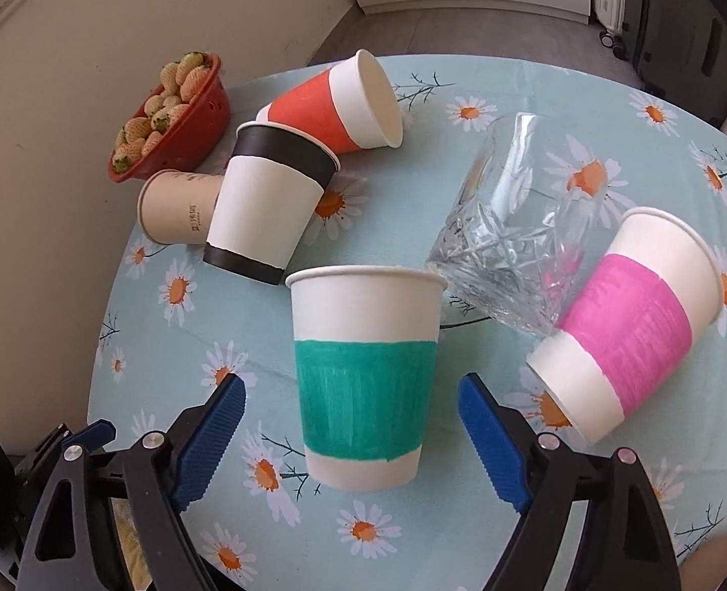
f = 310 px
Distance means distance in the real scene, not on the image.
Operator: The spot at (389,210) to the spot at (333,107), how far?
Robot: About 7.6cm, straight-line.
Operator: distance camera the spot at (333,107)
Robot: Roughly 16.5cm.
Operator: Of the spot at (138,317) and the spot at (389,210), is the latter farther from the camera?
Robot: No
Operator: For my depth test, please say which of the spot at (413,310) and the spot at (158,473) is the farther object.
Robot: The farther one is the spot at (413,310).
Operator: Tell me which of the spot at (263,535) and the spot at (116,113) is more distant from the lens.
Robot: The spot at (116,113), I'd say.
